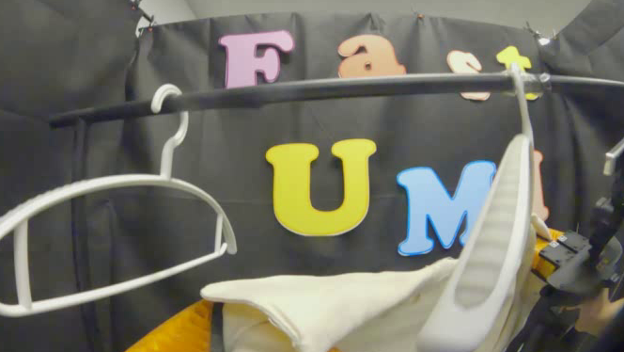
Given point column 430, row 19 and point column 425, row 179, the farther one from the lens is point column 430, row 19.
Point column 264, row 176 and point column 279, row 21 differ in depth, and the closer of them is point column 264, row 176.
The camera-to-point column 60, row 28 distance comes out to 23 in.
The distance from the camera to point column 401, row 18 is 45 in.
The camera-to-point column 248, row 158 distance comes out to 38 in.
